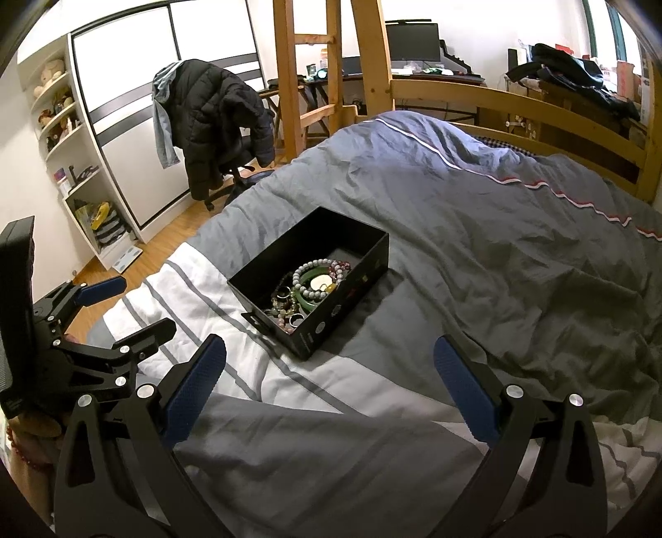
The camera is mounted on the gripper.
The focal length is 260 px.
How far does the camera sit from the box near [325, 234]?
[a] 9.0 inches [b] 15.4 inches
[b] 15.4 inches
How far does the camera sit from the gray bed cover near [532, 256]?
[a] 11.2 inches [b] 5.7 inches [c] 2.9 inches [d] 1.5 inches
[a] 11.2 inches
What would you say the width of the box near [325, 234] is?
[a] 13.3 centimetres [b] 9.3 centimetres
[a] 13.3 centimetres
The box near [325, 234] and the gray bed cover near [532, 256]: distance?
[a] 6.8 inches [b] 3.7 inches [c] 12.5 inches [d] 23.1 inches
[c] 12.5 inches
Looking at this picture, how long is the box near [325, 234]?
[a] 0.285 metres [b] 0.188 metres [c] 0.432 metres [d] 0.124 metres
[b] 0.188 metres
